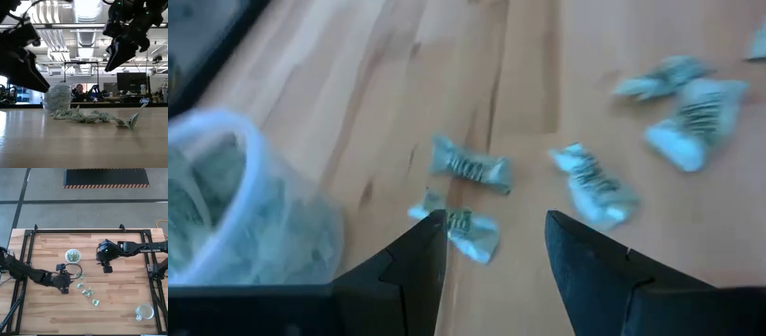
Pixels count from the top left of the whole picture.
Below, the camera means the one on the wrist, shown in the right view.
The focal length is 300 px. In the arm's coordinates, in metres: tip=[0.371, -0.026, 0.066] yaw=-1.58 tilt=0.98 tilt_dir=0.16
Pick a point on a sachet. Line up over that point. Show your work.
Sachet: at (466, 227)
Spot straight below the gripper: (517, 270)
Gap right in the picture ≈ -0.025 m
Gap up in the picture ≈ 0.024 m
Picture right, in the arm's axes = (cos(yaw), sin(yaw)) = (cos(-1.58), sin(-1.58)) = (-0.009, -1.000)
Picture up, in the arm's axes = (-sin(yaw), cos(yaw)) = (1.000, -0.009)
Move = gap right × picture right + gap up × picture up = -0.025 × (-0.009, -1.000) + 0.024 × (1.000, -0.009) = (0.024, 0.025) m
New position = tip + move = (0.371, -0.026) + (0.024, 0.025) = (0.395, -0.001) m
Distance to move = √(0.024² + 0.025²) = 0.035 m
Lined up already (within 0.02 m)? 0.035 ≥ 0.02, so no
